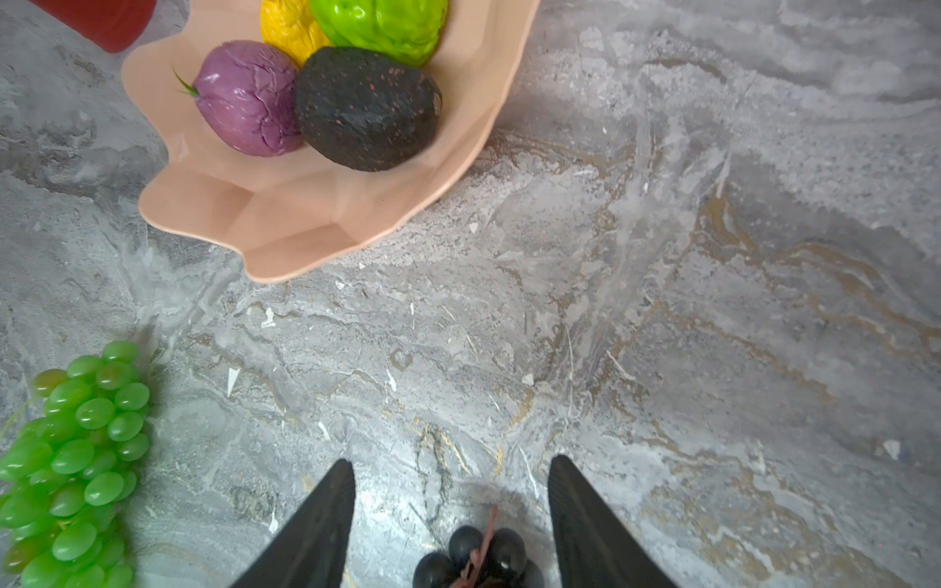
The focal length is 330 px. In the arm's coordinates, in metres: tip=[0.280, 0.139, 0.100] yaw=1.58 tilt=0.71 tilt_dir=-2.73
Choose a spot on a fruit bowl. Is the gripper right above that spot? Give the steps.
Fruit bowl: pixel (289, 209)
Where the gripper would land: (496, 416)
Gap right in the picture ≈ -0.119 m
Gap up in the picture ≈ 0.113 m
Picture right, in the arm's axes = (cos(yaw), sin(yaw)) = (cos(1.58), sin(1.58)) = (-0.009, 1.000)
Picture up, in the arm's axes = (-sin(yaw), cos(yaw)) = (-1.000, -0.009)
Move = gap right × picture right + gap up × picture up = -0.119 × (-0.009, 1.000) + 0.113 × (-1.000, -0.009) = (-0.112, -0.120) m
Goal = tip + move = (0.280, 0.139) + (-0.112, -0.120) = (0.168, 0.019) m
Distance to move = √((-0.112)² + (-0.120)²) = 0.164 m
Lined up (within 0.02 m)? 0.164 ≥ 0.02, so no
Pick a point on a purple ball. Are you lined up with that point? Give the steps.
Purple ball: pixel (243, 84)
Where the gripper would land: (496, 416)
Gap right in the picture ≈ -0.119 m
Gap up in the picture ≈ 0.163 m
Picture right, in the arm's axes = (cos(yaw), sin(yaw)) = (cos(1.58), sin(1.58)) = (-0.009, 1.000)
Picture up, in the arm's axes = (-sin(yaw), cos(yaw)) = (-1.000, -0.009)
Move = gap right × picture right + gap up × picture up = -0.119 × (-0.009, 1.000) + 0.163 × (-1.000, -0.009) = (-0.162, -0.120) m
Goal = tip + move = (0.280, 0.139) + (-0.162, -0.120) = (0.118, 0.019) m
Distance to move = √((-0.162)² + (-0.120)²) = 0.202 m
Lined up (within 0.02 m)? 0.202 ≥ 0.02, so no
